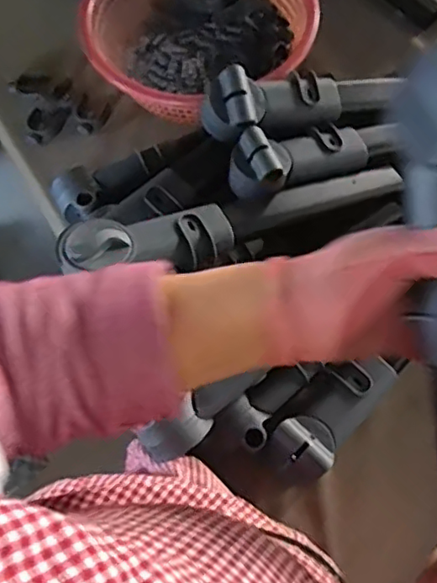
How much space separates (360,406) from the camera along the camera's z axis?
1.974 feet

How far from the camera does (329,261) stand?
30.2 cm

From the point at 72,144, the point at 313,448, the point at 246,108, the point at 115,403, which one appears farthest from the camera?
the point at 72,144

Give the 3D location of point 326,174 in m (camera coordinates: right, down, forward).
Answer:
(0.126, -0.135, 0.671)

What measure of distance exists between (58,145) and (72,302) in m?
0.566

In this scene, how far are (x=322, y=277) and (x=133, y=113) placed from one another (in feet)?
2.014

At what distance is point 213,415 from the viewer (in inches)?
22.83

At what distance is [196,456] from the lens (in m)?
0.590

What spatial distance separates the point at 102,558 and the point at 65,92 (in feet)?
2.567

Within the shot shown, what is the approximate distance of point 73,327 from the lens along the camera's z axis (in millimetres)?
326

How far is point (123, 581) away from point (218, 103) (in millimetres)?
542

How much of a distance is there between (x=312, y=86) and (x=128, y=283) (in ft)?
1.521

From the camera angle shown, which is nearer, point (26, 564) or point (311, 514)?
point (26, 564)

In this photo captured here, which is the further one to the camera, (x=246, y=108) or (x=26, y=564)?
(x=246, y=108)

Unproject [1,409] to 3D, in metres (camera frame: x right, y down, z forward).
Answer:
(-0.109, 0.060, 0.317)

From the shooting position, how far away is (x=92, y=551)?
204 mm

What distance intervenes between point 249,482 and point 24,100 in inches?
24.20

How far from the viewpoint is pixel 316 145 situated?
2.218ft

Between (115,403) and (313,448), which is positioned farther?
(313,448)

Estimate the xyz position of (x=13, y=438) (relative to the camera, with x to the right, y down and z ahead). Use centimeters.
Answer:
(-10.7, 7.8, 32.7)

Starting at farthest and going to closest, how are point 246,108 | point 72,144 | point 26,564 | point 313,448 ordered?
point 72,144 > point 246,108 > point 313,448 > point 26,564

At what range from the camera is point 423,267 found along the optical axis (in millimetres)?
279

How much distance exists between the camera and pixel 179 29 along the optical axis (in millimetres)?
889
